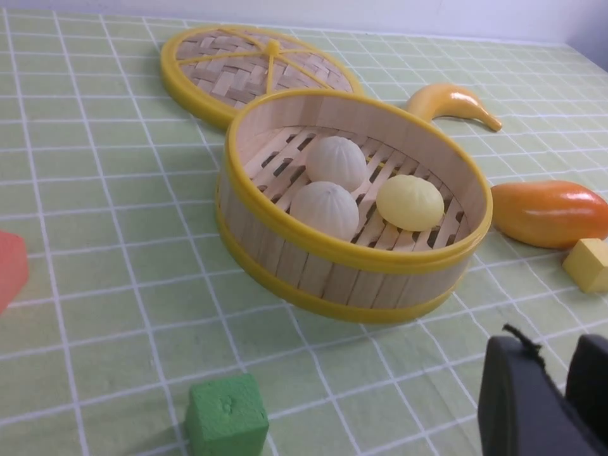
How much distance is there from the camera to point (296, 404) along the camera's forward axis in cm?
34.6

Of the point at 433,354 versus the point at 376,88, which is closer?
the point at 433,354

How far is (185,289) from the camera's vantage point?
0.392m

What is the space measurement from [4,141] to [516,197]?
43.4cm

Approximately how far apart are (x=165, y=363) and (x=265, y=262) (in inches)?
3.83

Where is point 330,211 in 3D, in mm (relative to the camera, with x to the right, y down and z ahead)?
(19, -12, 401)

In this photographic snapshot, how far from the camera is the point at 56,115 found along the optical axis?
498mm

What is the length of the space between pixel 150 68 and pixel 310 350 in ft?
1.194

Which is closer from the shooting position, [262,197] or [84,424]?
[84,424]

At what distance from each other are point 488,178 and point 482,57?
363 mm

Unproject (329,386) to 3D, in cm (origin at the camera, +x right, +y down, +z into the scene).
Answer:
(1.6, 10.1, 36.1)

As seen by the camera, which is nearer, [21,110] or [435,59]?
[21,110]

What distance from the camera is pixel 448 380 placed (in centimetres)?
38.8

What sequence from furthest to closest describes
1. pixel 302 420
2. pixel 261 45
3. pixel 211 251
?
pixel 261 45 > pixel 211 251 > pixel 302 420

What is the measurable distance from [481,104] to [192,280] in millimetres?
458

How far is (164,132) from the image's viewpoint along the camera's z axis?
519 mm

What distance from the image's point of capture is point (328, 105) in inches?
20.76

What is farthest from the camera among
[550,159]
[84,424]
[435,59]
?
[435,59]

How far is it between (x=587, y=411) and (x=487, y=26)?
3.140 feet

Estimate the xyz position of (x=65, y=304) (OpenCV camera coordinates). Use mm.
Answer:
(-147, 47, 360)

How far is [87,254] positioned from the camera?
39.4cm

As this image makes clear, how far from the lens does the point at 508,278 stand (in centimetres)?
48.8

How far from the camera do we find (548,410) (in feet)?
0.291
